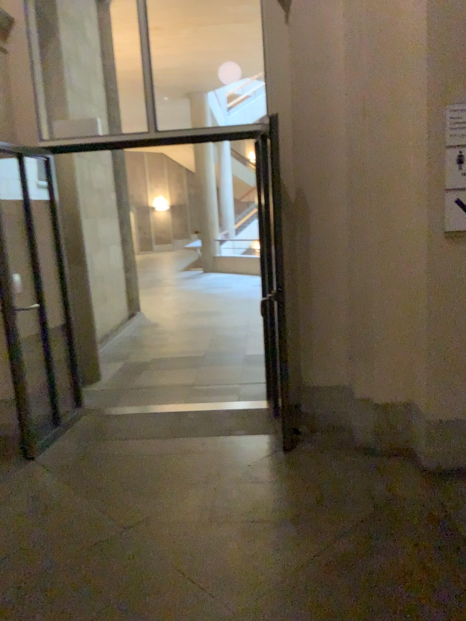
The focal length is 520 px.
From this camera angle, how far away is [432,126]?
2691 millimetres

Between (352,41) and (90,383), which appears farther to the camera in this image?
(90,383)

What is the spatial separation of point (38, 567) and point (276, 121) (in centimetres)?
270

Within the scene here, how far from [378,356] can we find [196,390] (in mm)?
1906

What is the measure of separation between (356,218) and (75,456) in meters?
2.42

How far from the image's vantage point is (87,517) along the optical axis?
110 inches

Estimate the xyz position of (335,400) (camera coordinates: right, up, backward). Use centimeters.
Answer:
(71, -64, -365)

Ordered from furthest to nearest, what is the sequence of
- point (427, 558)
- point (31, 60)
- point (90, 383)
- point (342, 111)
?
point (90, 383), point (31, 60), point (342, 111), point (427, 558)

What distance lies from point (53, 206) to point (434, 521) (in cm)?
340

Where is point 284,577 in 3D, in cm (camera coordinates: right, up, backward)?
(22, -116, -224)

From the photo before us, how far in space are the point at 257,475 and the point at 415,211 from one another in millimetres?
1774

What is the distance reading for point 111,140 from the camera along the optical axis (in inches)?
158

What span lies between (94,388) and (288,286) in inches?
89.7

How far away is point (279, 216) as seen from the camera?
3260 mm

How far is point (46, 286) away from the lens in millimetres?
4031

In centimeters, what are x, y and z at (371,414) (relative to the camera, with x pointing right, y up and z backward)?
(90, -70, -341)

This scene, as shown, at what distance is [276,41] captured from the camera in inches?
146

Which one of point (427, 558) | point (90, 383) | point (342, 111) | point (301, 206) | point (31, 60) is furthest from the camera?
point (90, 383)

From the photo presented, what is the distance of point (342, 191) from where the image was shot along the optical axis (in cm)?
324

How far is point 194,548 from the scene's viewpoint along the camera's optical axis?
8.11ft

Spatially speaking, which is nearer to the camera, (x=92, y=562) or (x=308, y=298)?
(x=92, y=562)

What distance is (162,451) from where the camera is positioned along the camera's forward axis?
3.52 m

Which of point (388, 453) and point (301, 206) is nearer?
point (388, 453)
